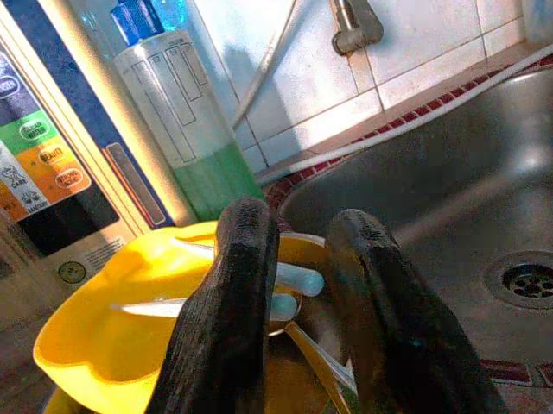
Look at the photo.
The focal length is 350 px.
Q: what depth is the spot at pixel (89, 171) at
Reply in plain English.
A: The camera is 9.8 in from the spot at pixel (89, 171).
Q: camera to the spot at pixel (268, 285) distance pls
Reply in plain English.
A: I'd say 2.7 in.
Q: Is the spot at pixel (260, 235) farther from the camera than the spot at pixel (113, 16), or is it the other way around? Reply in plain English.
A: I think the spot at pixel (113, 16).
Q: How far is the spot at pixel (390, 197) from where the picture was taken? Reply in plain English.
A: 17.3 in or so.
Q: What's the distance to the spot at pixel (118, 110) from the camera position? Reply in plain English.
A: Close to 9.7 in.
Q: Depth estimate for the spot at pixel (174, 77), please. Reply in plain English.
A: 9.7 in from the camera.
